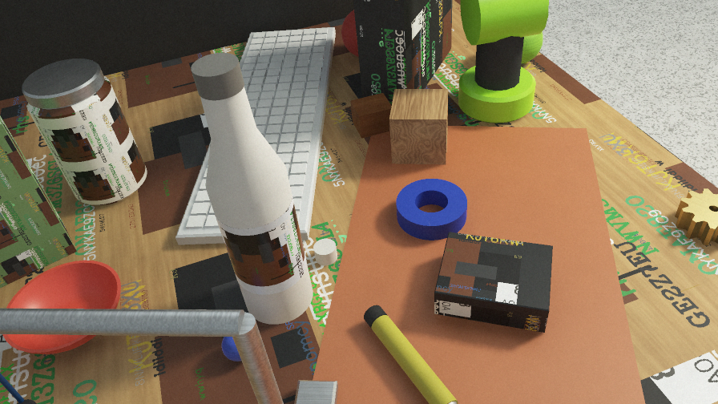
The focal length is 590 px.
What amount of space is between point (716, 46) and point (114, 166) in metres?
2.486

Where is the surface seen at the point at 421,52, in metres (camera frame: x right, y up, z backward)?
(0.077, 0.182, -0.716)

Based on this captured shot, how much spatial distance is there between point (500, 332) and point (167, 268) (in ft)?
1.022

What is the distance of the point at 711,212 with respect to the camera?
526 millimetres

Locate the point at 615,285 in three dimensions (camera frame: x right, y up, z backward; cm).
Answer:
(21.8, -7.1, -50.0)

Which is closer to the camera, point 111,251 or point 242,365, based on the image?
point 242,365

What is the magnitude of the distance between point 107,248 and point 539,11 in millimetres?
503

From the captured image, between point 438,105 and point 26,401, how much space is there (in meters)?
0.451

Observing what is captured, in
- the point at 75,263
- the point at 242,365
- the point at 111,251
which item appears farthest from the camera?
the point at 111,251

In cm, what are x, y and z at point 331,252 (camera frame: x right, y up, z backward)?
(-2.5, -4.7, -53.8)

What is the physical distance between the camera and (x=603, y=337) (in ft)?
1.524

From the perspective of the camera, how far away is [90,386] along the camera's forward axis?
1.549 ft

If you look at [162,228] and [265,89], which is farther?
[265,89]

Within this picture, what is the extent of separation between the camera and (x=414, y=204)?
569 millimetres

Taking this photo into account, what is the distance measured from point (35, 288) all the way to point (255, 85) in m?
0.367

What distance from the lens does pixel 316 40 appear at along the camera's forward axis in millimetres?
849

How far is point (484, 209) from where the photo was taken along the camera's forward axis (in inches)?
22.95

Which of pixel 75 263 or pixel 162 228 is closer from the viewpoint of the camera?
pixel 75 263

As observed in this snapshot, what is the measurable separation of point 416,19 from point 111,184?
381mm

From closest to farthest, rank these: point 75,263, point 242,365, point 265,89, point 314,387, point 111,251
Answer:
1. point 314,387
2. point 242,365
3. point 75,263
4. point 111,251
5. point 265,89

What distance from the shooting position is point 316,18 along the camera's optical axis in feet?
3.027

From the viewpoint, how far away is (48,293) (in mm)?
533

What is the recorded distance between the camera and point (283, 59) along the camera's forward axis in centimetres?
82.1
